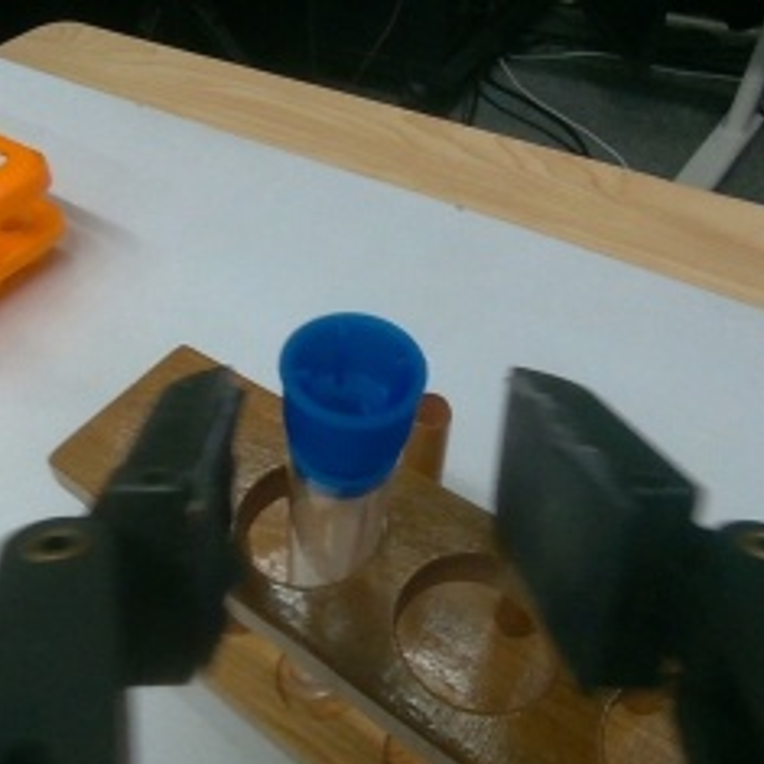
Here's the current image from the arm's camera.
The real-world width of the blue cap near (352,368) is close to 0.6 inches.
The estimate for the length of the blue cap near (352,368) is 0.9 inches.
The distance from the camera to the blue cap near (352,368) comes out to 3.2 inches.
